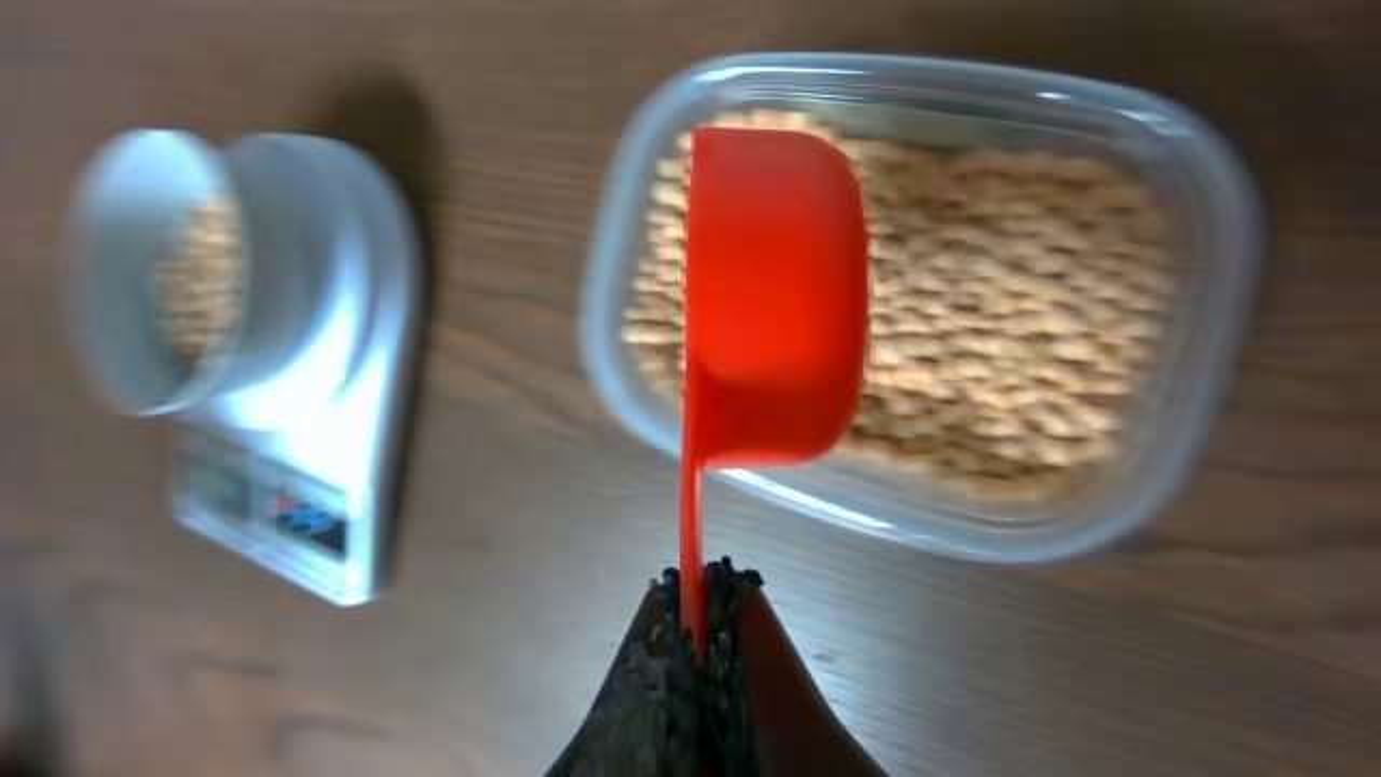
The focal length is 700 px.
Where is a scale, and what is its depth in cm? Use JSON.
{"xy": [285, 411], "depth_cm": 33.2}
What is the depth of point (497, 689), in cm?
32.4
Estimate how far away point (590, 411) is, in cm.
30.0
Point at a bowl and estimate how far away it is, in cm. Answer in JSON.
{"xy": [941, 104], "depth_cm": 17.8}
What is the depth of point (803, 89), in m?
0.192
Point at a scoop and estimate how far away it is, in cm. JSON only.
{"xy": [799, 277], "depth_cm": 10.0}
